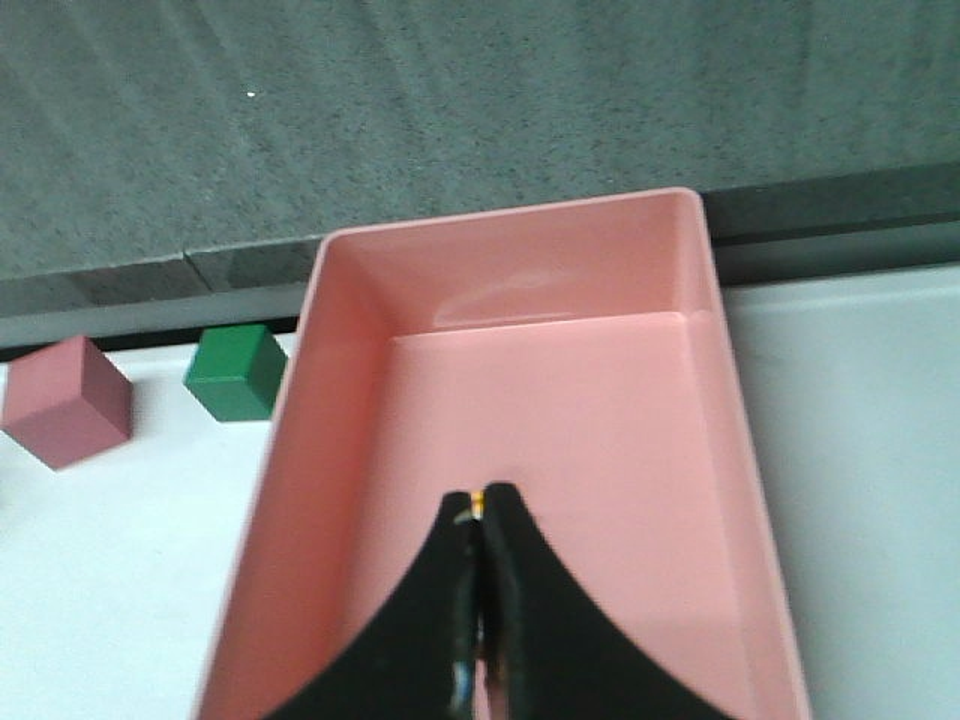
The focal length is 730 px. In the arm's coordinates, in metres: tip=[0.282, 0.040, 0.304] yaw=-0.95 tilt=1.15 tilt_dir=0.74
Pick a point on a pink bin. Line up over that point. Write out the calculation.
Pink bin: at (537, 348)
Spot straight below the gripper: below the image
Error right in the image ≈ -0.032 m
Error up in the image ≈ 0.296 m
Image right, in the arm's axes = (cos(yaw), sin(yaw)) = (cos(-0.95), sin(-0.95)) = (0.582, -0.813)
Image up, in the arm's axes = (-sin(yaw), cos(yaw)) = (0.813, 0.582)
Move = error right · image right + error up · image up = -0.032 · (0.582, -0.813) + 0.296 · (0.813, 0.582) = (0.222, 0.198) m
Goal = tip + move = (0.282, 0.040) + (0.222, 0.198) = (0.504, 0.238) m
Length of the move = √(0.222² + 0.198²) = 0.297 m
Lined up before the move (within 0.02 m)? 0.297 ≥ 0.02, so no
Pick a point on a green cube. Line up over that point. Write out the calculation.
Green cube: at (234, 374)
Spot straight below the gripper: below the image
Error right in the image ≈ -0.235 m
Error up in the image ≈ 0.284 m
Image right, in the arm's axes = (cos(yaw), sin(yaw)) = (cos(-0.95), sin(-0.95)) = (0.582, -0.813)
Image up, in the arm's axes = (-sin(yaw), cos(yaw)) = (0.813, 0.582)
Move = error right · image right + error up · image up = -0.235 · (0.582, -0.813) + 0.284 · (0.813, 0.582) = (0.094, 0.356) m
Goal = tip + move = (0.282, 0.040) + (0.094, 0.356) = (0.376, 0.396) m
Length of the move = √(0.094² + 0.356²) = 0.368 m
Lined up before the move (within 0.02 m)? 0.368 ≥ 0.02, so no
